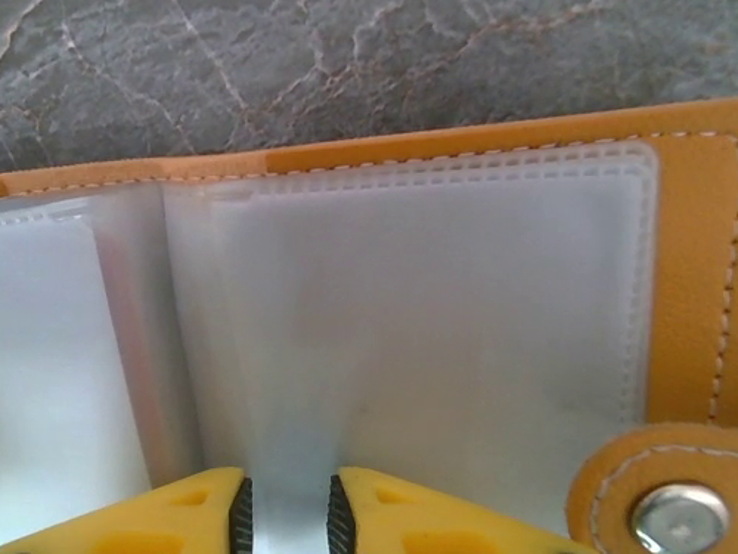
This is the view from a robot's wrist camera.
> In 3D, how far are the fingertips from the metal snap at pixel (676,517)? Use cm. Number only.
5.3
